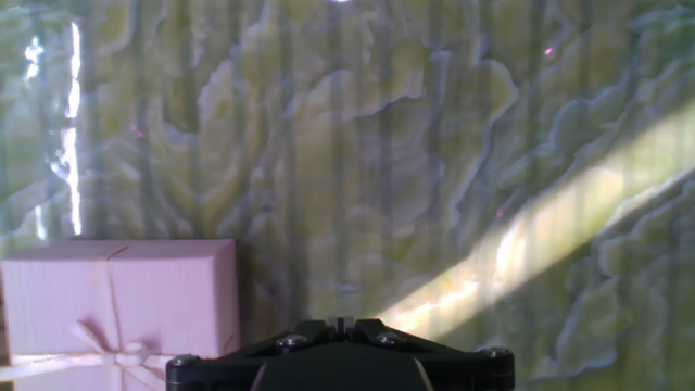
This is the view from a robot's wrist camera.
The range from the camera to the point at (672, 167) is 40.4 centimeters.
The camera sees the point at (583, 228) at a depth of 41.1 centimeters.
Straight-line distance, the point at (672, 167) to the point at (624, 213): 5.3 centimeters.
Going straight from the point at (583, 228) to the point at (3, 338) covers 50.6 centimeters.
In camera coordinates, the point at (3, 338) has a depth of 42.7 centimeters.
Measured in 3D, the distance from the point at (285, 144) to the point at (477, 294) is 20.6 centimeters.
